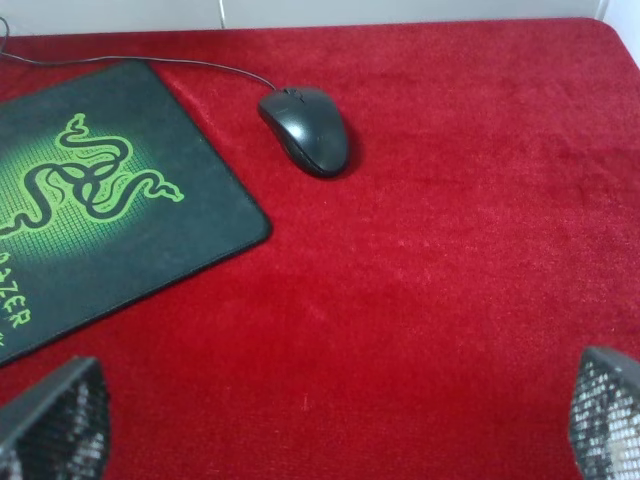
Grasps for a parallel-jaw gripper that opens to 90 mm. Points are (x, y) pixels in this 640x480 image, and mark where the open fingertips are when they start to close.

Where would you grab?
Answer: [[268, 148], [347, 120]]

